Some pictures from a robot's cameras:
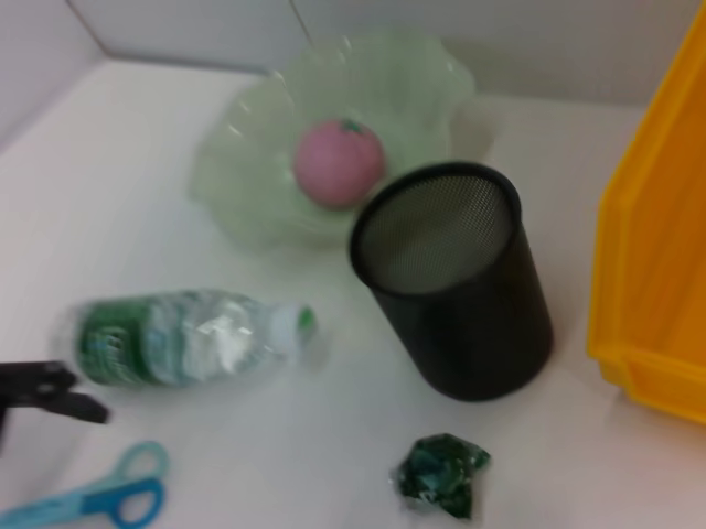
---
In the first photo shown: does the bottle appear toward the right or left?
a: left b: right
a
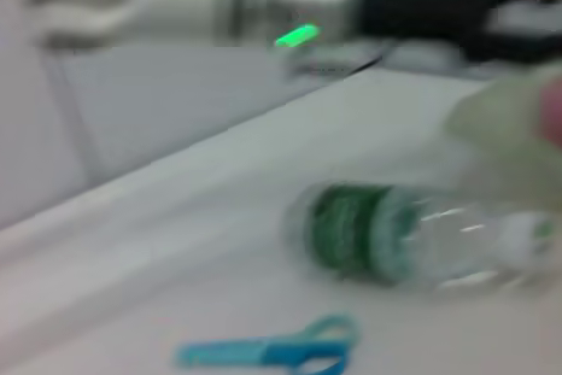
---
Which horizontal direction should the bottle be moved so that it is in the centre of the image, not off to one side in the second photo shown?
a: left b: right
a
